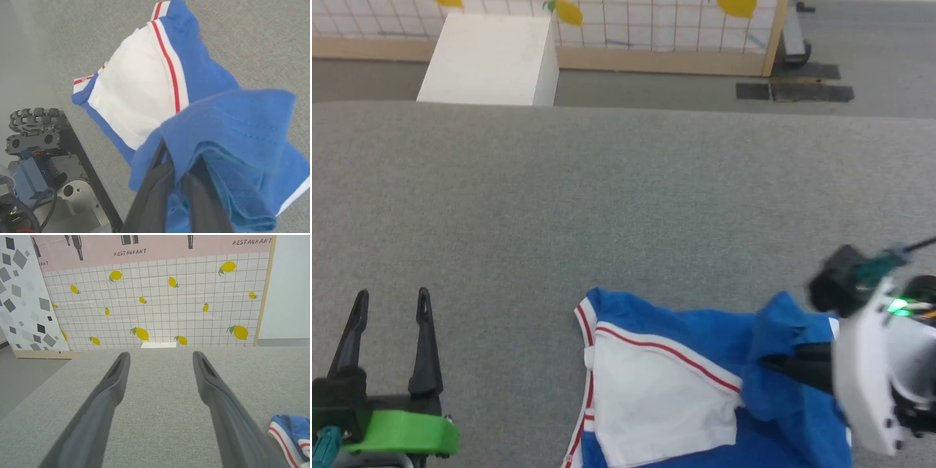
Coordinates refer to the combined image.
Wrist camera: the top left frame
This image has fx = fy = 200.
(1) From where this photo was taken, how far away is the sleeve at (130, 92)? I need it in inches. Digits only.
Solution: 9.1
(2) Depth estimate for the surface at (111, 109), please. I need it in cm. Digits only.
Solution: 24.1
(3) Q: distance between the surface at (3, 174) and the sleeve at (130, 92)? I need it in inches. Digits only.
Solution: 8.8
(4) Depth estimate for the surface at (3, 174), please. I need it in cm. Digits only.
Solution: 28.6
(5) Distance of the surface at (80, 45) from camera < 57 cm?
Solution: yep
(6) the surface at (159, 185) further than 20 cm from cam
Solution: nope
